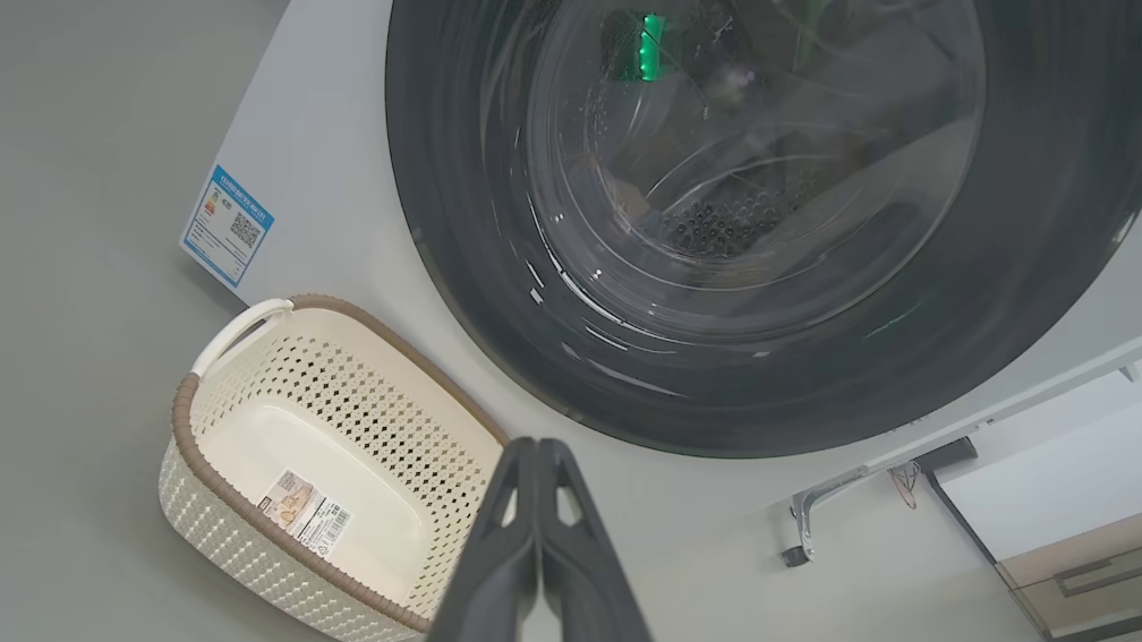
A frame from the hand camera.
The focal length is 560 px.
I'm wondering whether the blue-edged sticker near (230, 225) is less wide than 5 centimeters.
Answer: no
distance camera the washing machine near (768, 206)
I need it in cm. A rough figure will do.
Answer: 42 centimeters
Distance of the washing machine near (768, 206) relative to the basket near (315, 401)? I need it in cm. A rough figure will do.
Answer: 44 centimeters
